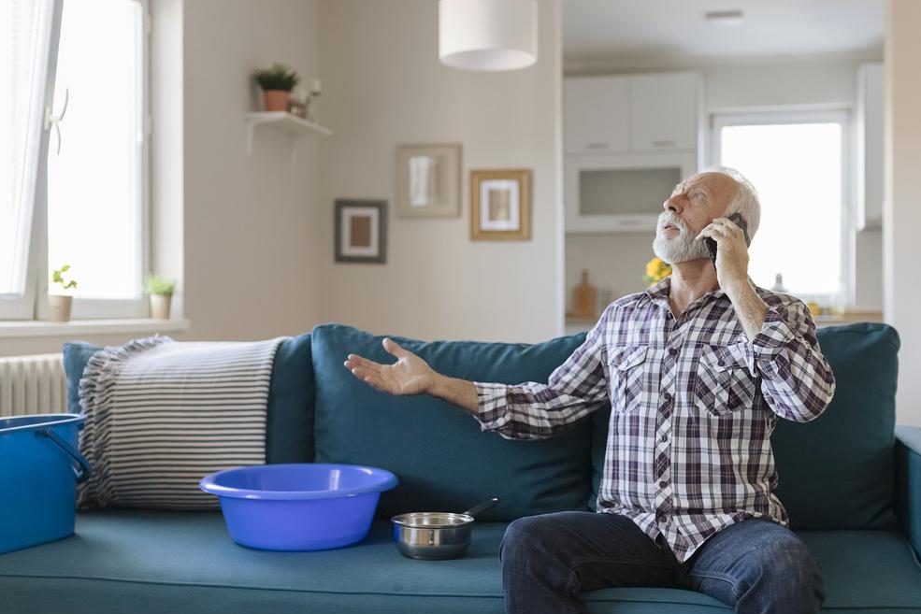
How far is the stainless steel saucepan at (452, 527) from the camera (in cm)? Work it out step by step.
Edge pixels: (391, 521), (498, 502)
True size ≈ 21.0 cm
Size in the image = √((498 - 391)² + (521 - 502)²) = 109 px
Focal length ≈ 1070 px
Distance from the camera = focal length · true size / size in the image = 1070 · 21.0 / 109 = 206.1 cm
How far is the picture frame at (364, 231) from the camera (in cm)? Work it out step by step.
Edge pixels: (360, 199), (361, 263)
True size ≈ 34.2 cm
Size in the image = √((361 - 360)² + (263 - 199)²) = 64 px
Distance from the camera = focal length · true size / size in the image = 1070 · 34.2 / 64 = 571.8 cm
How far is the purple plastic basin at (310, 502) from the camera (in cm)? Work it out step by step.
Edge pixels: (198, 484), (397, 484)
True size ≈ 39.7 cm
Size in the image = 397 - 198 = 199 px
Distance from the camera = focal length · true size / size in the image = 1070 · 39.7 / 199 = 213.5 cm
